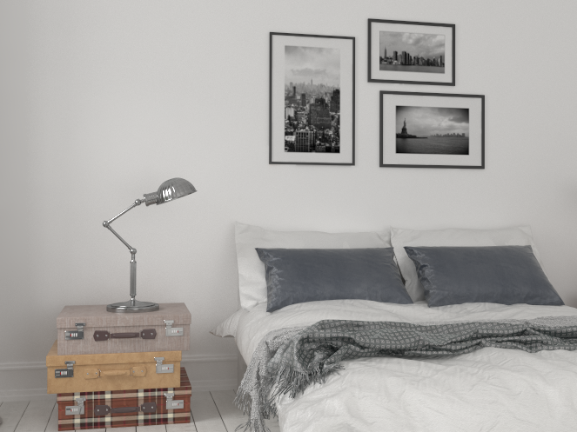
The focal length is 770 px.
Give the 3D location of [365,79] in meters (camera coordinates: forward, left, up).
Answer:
(4.86, -0.49, 0.86)

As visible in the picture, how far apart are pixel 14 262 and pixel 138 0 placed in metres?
1.68

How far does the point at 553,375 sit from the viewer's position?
2673mm

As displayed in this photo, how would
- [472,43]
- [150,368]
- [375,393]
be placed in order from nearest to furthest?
[375,393], [150,368], [472,43]

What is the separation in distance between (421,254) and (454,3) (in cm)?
172

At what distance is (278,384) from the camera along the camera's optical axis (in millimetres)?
2937

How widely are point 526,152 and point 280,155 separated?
167 cm

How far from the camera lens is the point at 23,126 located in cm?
445

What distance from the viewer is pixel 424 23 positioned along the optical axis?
4920 mm

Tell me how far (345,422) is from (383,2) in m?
3.21

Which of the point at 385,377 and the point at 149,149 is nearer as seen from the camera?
the point at 385,377

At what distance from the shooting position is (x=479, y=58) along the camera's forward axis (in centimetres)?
501

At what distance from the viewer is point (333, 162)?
481 cm

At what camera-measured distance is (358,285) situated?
4.15 m

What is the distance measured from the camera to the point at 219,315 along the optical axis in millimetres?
4682

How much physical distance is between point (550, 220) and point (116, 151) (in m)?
2.85

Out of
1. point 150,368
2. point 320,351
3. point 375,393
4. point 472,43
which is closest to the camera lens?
point 375,393

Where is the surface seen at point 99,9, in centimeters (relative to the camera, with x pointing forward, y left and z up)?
(453, 110, 120)

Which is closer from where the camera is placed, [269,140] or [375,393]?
[375,393]

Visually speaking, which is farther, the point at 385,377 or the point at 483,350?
the point at 483,350

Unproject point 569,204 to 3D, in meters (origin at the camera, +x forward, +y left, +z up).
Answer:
(5.15, -1.90, 0.08)

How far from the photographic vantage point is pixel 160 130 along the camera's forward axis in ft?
15.1

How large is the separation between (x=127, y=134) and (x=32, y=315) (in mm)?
1167
